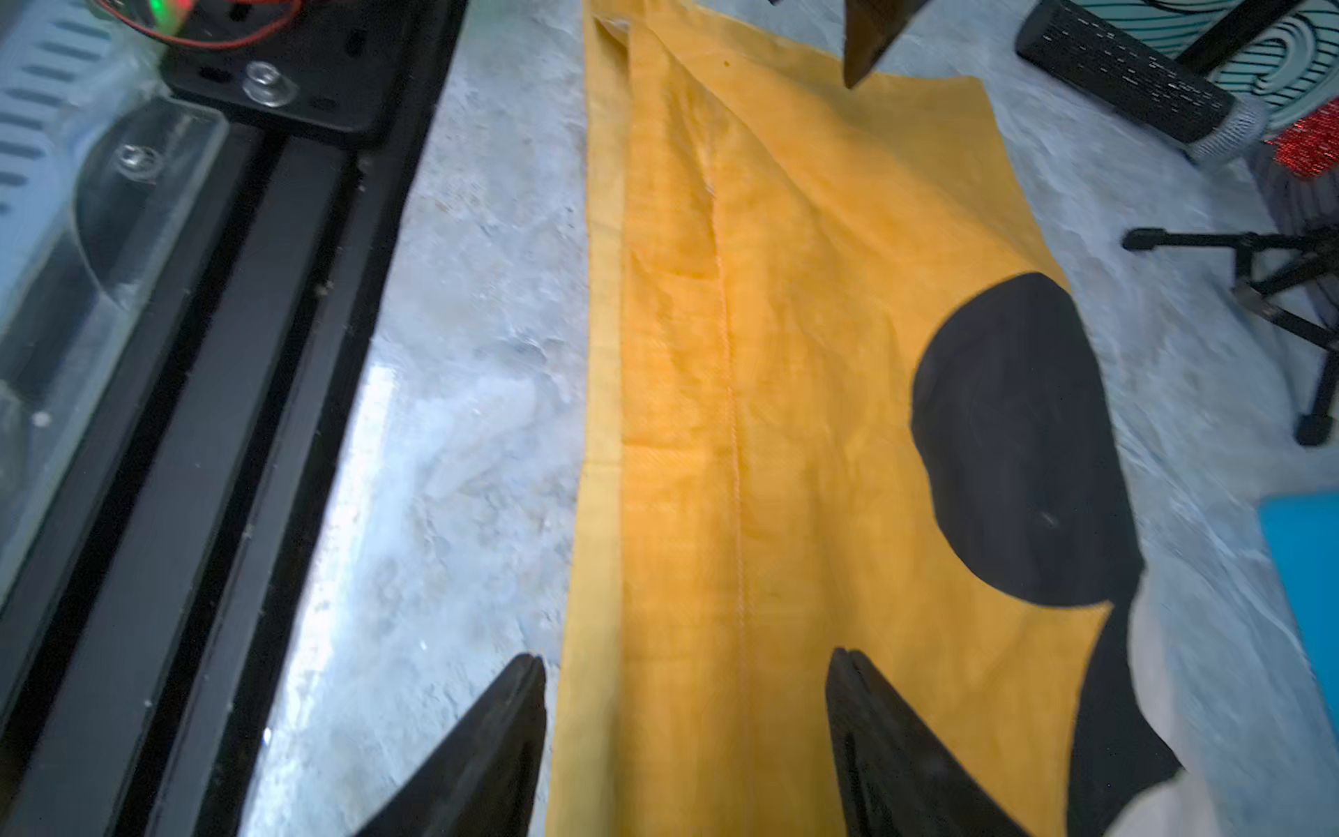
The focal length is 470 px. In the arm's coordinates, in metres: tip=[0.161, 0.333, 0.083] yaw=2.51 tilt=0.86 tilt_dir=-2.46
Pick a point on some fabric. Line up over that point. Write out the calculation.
Fabric: at (834, 489)
Where the gripper would land: (617, 650)
Gap right in the image ~ 0.079 m
Gap up in the image ~ 0.054 m
Image right, in the arm's axes = (cos(yaw), sin(yaw)) = (cos(2.51), sin(2.51)) = (-0.807, 0.590)
Image up, in the arm's axes = (-sin(yaw), cos(yaw)) = (-0.590, -0.807)
Move = gap right * image right + gap up * image up = 0.079 * (-0.807, 0.590) + 0.054 * (-0.590, -0.807) = (-0.096, 0.003) m
New position = tip + move = (0.161, 0.333) + (-0.096, 0.003) = (0.065, 0.336) m
Distance to move = sqrt((-0.096)**2 + 0.003**2) = 0.096 m
Lined up before the move (within 0.02 m)? 0.096 >= 0.02, so no
